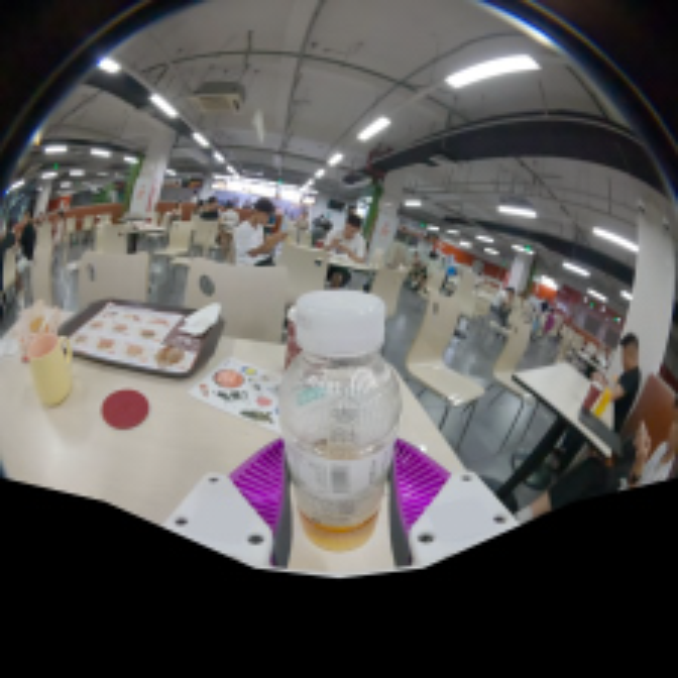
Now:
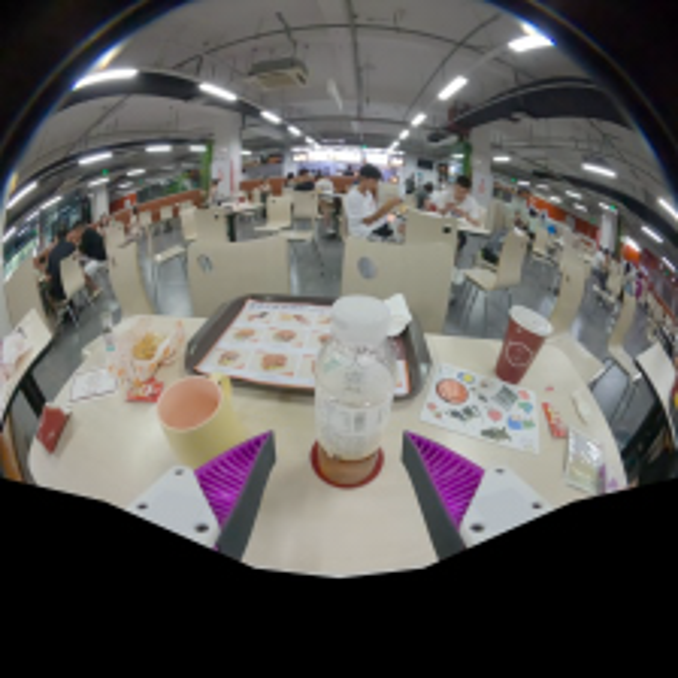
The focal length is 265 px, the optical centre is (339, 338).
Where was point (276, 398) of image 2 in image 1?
[99, 367]
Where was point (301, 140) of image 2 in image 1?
[223, 168]
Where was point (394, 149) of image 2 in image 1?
[309, 188]
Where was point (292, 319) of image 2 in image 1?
[130, 318]
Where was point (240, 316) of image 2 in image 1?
[100, 313]
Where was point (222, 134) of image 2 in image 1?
[154, 150]
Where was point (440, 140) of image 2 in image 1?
[355, 182]
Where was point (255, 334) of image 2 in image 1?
[102, 325]
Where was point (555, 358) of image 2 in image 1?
hidden
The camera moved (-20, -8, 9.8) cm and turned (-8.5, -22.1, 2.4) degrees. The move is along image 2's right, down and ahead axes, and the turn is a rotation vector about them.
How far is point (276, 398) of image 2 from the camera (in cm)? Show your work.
In image 1: (99, 367)
Lens distortion: too large to triangulate
Estimated depth ≈ 38.3 cm
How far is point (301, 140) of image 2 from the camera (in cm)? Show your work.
In image 1: (223, 168)
Lens distortion: too large to triangulate
Estimated depth ≈ 619.8 cm
